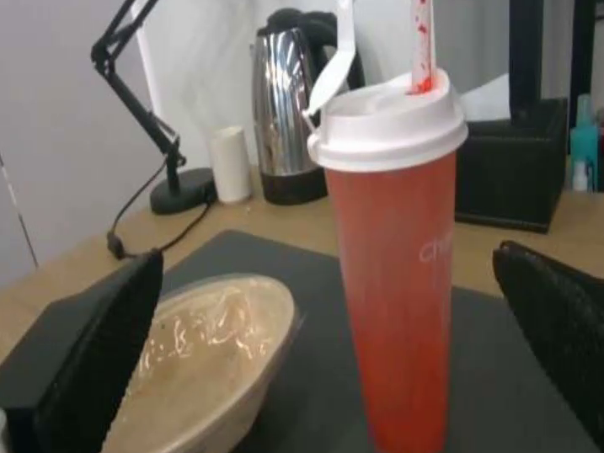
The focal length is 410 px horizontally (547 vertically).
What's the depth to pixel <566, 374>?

about 0.096 m

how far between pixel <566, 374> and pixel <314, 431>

about 0.258 m

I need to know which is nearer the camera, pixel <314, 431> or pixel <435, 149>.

pixel <435, 149>

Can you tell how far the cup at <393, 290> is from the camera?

about 0.234 m

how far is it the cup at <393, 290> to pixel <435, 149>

about 0.065 m

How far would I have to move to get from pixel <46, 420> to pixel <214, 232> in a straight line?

about 0.615 m

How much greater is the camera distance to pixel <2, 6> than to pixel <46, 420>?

about 0.884 m

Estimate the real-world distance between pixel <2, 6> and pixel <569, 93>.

about 1.438 m

